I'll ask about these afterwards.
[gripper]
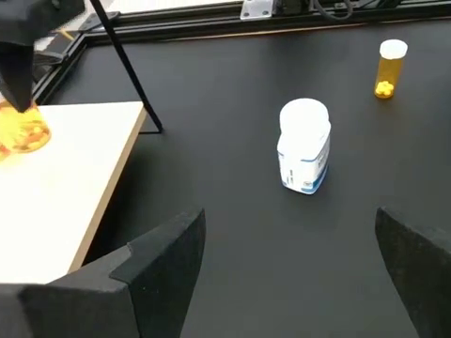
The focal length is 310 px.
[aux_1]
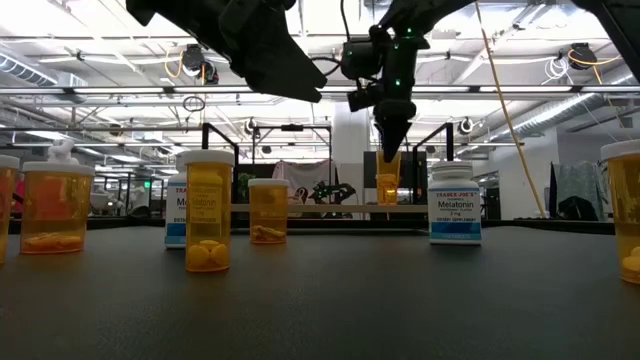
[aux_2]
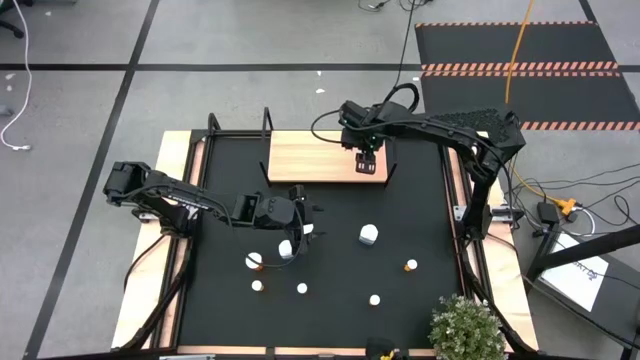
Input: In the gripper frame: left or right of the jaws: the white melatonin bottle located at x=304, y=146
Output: The white melatonin bottle located at x=304, y=146? right.
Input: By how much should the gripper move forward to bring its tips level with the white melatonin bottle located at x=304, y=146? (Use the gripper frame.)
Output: Around 149 mm forward.
